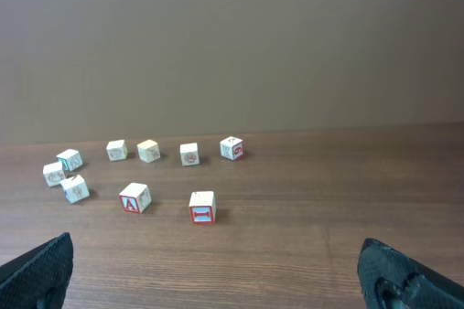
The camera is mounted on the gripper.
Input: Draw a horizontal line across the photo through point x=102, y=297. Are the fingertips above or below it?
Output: above
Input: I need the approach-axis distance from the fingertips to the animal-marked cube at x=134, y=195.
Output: around 27.0 centimeters
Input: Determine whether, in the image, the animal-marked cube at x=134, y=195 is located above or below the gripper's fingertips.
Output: above
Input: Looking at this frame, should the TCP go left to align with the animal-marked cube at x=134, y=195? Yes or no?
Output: yes
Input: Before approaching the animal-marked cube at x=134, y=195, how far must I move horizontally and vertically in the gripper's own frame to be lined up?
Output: left by 11.4 centimeters, down by 16.2 centimeters
